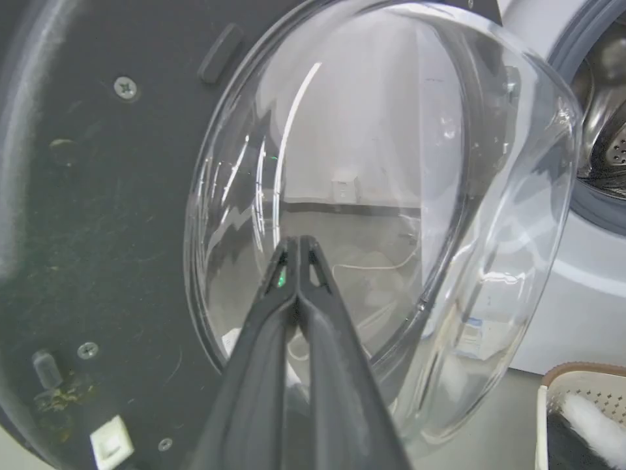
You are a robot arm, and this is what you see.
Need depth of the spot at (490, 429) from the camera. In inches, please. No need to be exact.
around 21 in
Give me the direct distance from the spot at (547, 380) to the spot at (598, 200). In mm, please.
around 268 mm
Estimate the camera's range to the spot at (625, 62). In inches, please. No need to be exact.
around 12 in
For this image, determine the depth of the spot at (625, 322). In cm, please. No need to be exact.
around 44 cm
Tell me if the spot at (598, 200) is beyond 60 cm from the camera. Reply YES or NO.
NO
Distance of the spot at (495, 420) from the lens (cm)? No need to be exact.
around 55 cm
